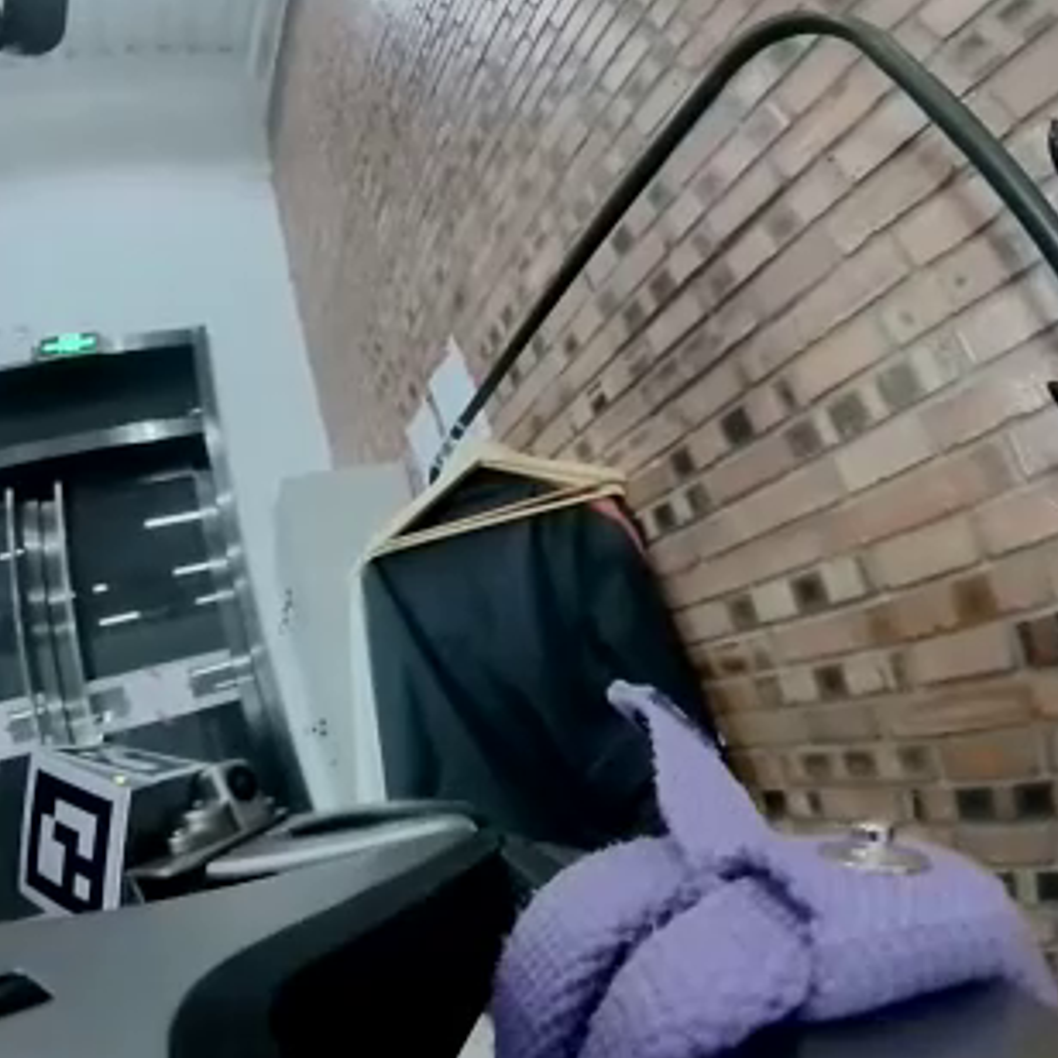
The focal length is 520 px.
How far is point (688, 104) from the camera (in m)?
0.39
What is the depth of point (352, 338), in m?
1.93
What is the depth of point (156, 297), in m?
2.36
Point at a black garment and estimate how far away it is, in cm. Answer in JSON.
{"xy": [503, 630], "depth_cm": 80.0}
